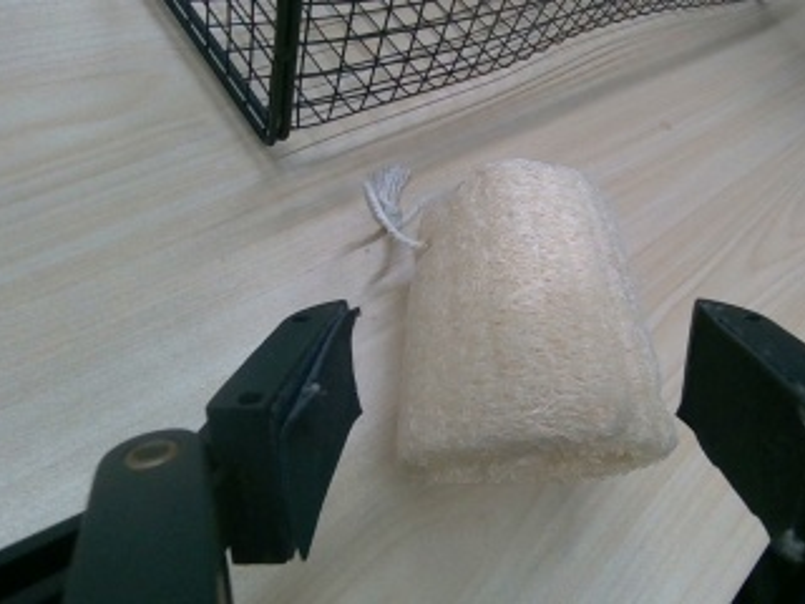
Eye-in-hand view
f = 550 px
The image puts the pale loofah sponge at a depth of 11.0 centimetres.
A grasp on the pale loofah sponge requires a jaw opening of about 5.8 centimetres.
